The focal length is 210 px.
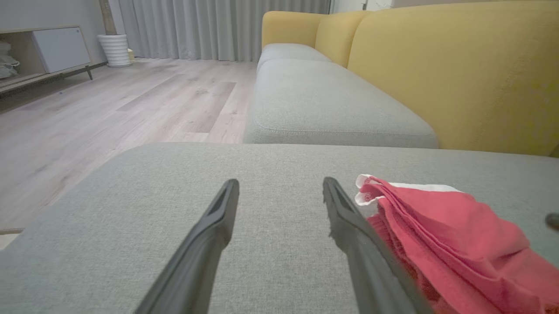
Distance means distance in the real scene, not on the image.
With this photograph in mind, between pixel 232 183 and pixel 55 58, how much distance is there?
264.8 centimetres

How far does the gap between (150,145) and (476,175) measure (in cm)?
57.8

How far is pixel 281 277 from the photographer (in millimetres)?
190

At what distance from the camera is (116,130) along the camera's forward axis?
122.2cm

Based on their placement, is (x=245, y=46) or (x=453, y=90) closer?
(x=453, y=90)

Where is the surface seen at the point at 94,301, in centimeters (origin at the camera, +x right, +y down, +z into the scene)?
(-15.4, 11.3, 16.9)

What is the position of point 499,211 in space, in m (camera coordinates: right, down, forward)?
(0.286, 0.058, 0.264)

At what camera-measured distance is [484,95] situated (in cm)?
51.9

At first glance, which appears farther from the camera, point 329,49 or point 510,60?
point 329,49

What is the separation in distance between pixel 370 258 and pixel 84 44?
2961 millimetres

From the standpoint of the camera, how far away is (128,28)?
3.11 m

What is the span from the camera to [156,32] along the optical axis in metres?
3.17

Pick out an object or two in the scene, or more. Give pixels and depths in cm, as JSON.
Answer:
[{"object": "garment", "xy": [445, 235], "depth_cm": 17.0}]

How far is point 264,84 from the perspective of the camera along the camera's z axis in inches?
34.65

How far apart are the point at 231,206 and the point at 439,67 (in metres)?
0.85

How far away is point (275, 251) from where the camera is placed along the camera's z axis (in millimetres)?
211

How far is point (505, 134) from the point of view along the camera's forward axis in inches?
20.74
